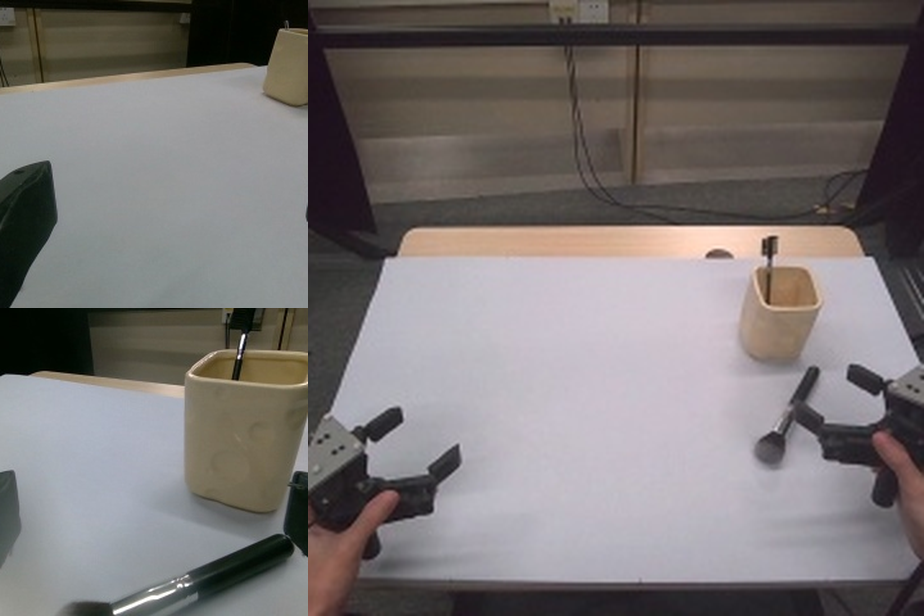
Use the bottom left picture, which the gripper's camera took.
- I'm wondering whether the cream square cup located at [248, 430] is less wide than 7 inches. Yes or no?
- Yes
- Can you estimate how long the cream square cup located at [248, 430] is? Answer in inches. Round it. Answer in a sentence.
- The estimate for the length of the cream square cup located at [248, 430] is 5 inches.
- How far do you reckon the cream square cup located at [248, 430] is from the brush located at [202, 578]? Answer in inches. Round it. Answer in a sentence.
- The cream square cup located at [248, 430] and the brush located at [202, 578] sit about 4 inches from each other.
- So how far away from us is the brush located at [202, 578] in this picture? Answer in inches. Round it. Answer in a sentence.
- From the viewpoint of this photo, the brush located at [202, 578] is 7 inches away.
